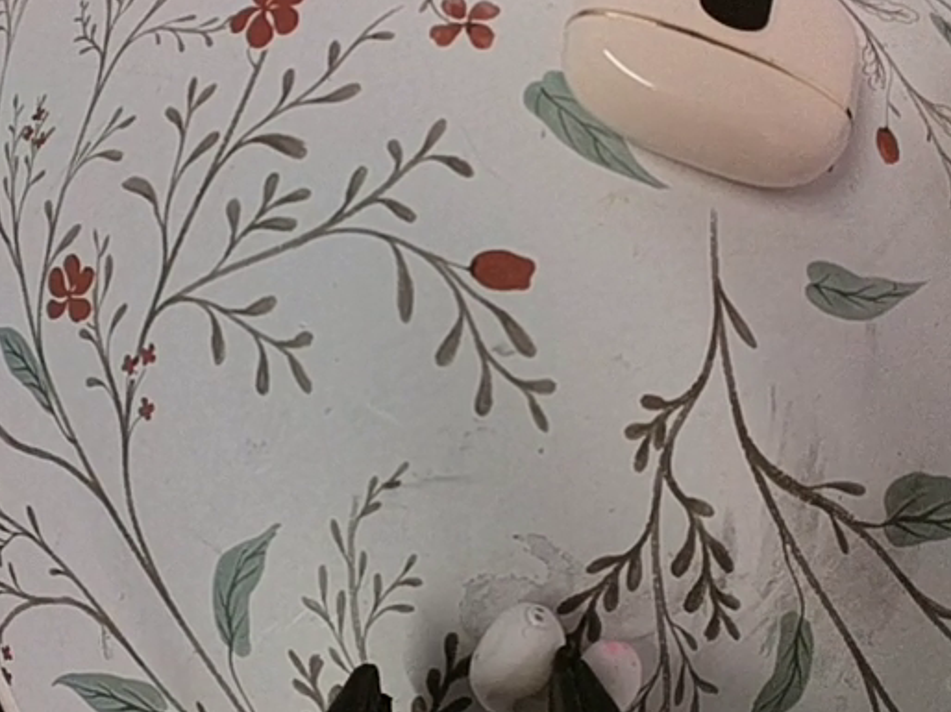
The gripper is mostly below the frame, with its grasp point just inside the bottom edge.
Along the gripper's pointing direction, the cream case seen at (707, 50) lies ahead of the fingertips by 3.7 centimetres.
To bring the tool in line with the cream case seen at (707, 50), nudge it right.
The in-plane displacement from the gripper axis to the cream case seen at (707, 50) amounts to 3.8 centimetres to the right and 9.5 centimetres up.
